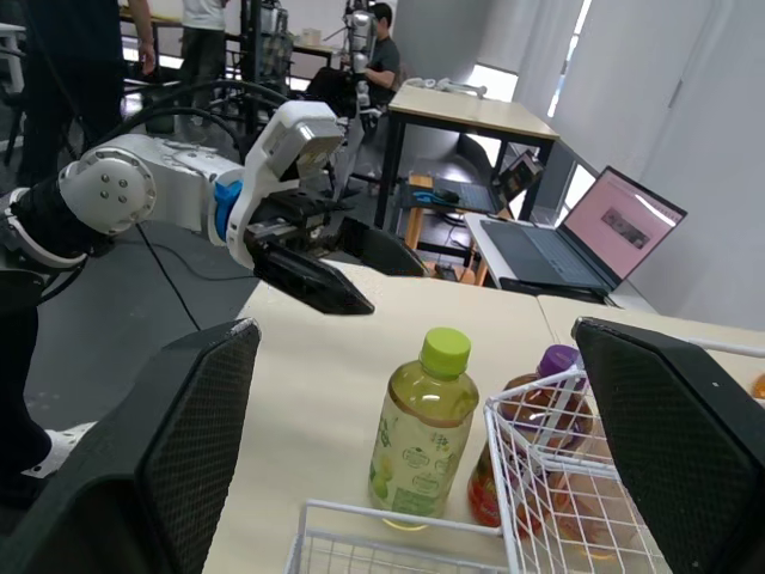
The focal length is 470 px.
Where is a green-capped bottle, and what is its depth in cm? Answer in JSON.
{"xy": [432, 397], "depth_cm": 30.7}
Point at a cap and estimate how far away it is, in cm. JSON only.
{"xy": [445, 353], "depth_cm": 30.2}
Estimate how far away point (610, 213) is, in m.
1.14
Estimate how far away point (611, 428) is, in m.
0.09
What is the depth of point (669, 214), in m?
1.01
